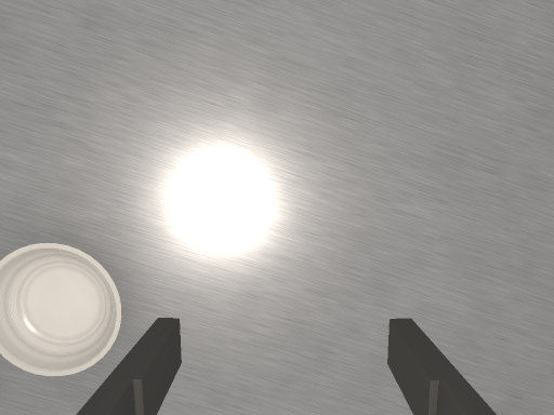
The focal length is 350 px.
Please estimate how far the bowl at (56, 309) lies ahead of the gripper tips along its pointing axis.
10.9 cm more.

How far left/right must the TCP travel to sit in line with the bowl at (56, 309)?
15.1 cm to the left or so.

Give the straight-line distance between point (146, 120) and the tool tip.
Approximately 17.4 cm.

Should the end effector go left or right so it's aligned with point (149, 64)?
It's left for point (149, 64).

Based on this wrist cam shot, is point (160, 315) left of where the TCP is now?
yep

